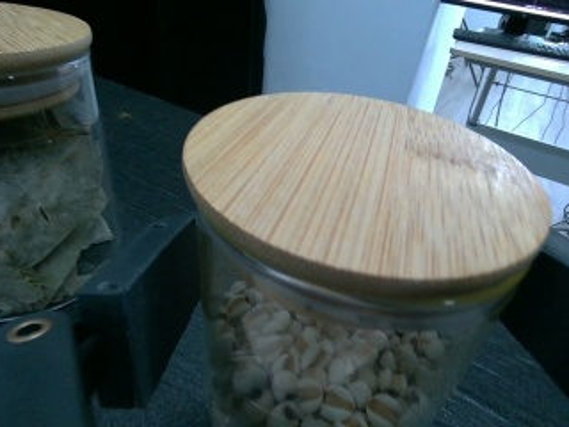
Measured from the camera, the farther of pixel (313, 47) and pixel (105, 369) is pixel (313, 47).
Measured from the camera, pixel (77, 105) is 11.9 centimeters away.
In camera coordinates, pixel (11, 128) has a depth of 11.1 centimeters.
